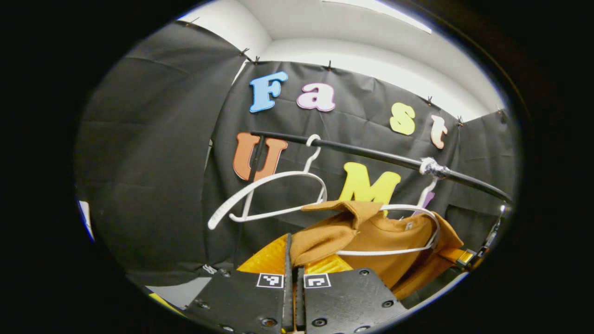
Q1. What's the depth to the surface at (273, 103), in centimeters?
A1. About 79.2 centimeters

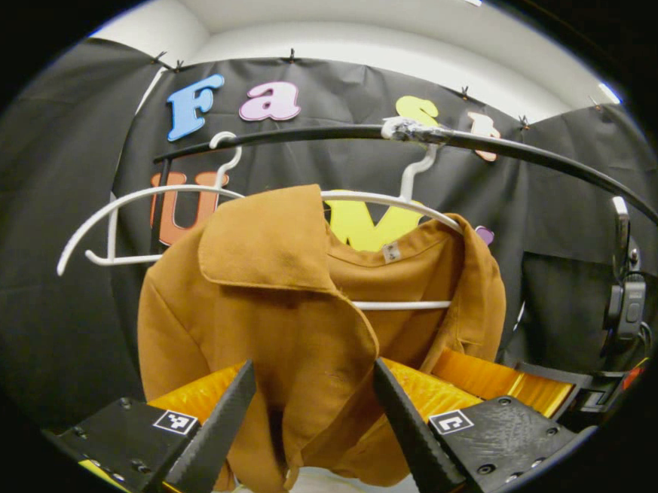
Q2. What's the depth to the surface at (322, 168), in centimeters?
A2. About 71.6 centimeters

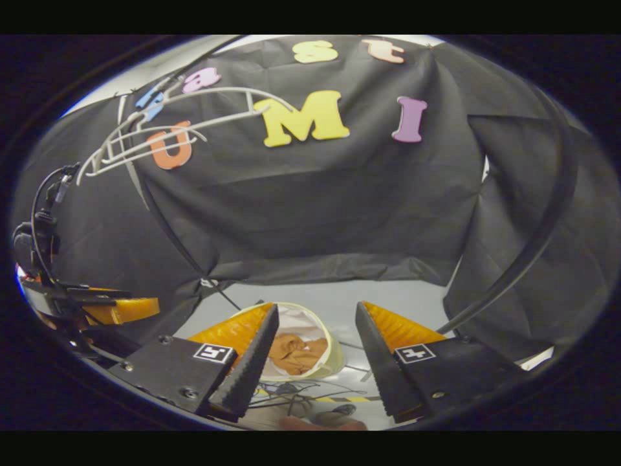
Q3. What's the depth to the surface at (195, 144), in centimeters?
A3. About 85.5 centimeters

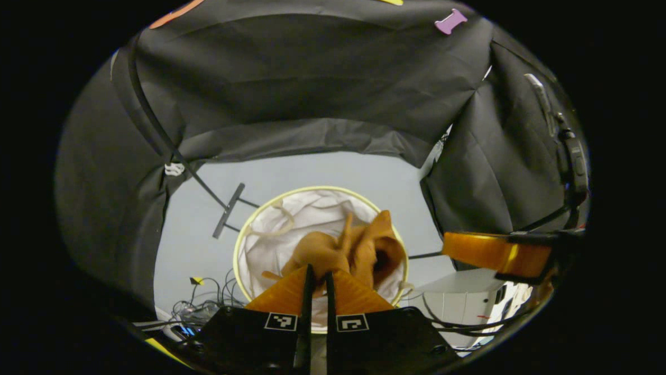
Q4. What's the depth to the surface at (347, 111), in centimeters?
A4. About 76.0 centimeters

